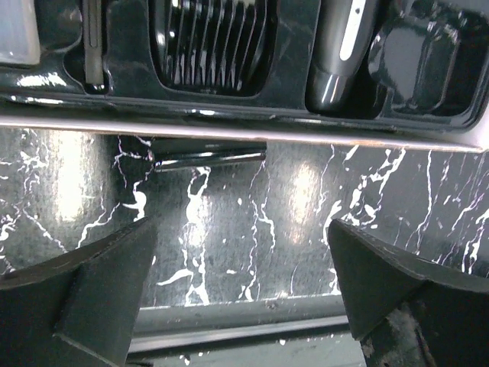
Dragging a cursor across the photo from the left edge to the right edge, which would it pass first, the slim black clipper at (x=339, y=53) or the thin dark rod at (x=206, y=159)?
The thin dark rod.

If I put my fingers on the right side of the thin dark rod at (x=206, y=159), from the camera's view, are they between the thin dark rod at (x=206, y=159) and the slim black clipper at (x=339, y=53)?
Yes.

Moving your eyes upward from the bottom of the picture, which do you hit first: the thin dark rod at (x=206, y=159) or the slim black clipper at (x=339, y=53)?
The thin dark rod.

